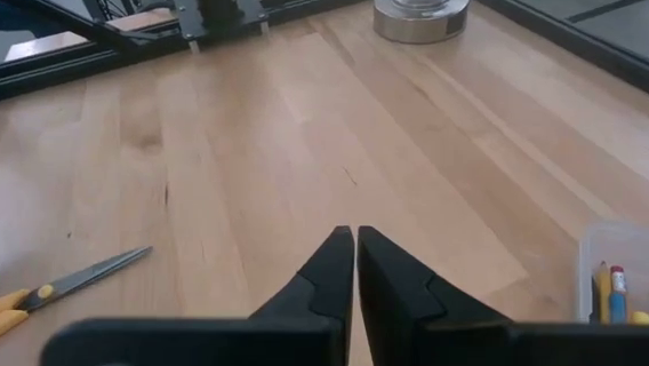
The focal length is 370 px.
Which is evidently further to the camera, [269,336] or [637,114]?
[637,114]

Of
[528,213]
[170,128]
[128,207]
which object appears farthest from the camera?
[170,128]

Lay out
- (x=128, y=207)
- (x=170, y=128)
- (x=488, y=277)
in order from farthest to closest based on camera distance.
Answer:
(x=170, y=128) > (x=128, y=207) > (x=488, y=277)

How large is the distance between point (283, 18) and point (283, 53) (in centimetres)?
9.6

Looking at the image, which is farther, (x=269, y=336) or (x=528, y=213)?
(x=528, y=213)

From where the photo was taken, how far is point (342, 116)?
398 mm

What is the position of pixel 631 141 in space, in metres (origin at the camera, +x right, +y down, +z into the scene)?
(0.274, -0.037, 0.331)

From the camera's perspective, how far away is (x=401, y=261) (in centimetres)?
7.9

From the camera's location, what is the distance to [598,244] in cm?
25.2

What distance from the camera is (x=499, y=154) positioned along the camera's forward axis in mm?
336

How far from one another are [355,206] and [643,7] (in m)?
2.825

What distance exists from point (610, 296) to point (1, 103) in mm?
685

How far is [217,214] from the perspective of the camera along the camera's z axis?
32.1 centimetres

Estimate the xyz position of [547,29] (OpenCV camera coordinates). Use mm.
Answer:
(275, -189, 456)

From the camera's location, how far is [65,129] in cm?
43.2

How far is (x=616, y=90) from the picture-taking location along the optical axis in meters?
0.380

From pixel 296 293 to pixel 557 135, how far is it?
0.362 metres

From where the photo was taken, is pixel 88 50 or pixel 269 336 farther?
pixel 88 50

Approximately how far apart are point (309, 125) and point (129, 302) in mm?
231

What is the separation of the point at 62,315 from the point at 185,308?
0.094 metres

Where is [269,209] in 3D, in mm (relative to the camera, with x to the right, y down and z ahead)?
(-48, 23, 319)

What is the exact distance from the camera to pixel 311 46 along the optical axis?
1.670 ft

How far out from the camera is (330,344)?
0.035 metres
